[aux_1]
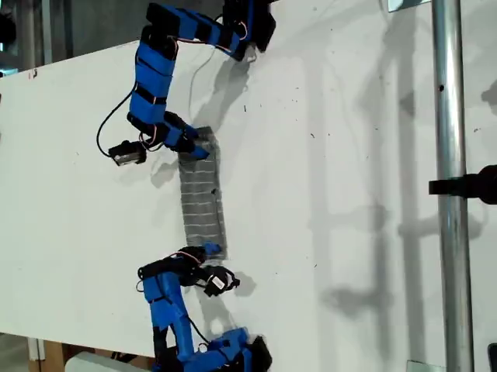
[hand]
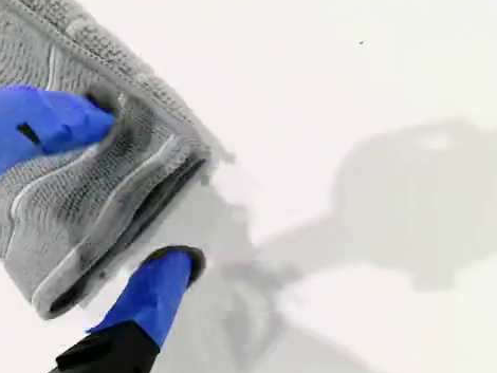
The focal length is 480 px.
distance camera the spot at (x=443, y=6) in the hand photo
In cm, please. I'd estimate 14.0 centimeters.
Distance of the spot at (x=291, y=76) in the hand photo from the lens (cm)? The camera is 15.6 centimeters from the spot at (x=291, y=76) in the hand photo.
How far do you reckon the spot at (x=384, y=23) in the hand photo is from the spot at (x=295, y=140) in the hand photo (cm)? Close to 4.4 centimeters.
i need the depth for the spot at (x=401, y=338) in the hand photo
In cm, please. Roughly 16.9 centimeters.
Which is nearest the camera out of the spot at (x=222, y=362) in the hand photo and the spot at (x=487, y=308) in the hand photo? The spot at (x=487, y=308) in the hand photo, I think.
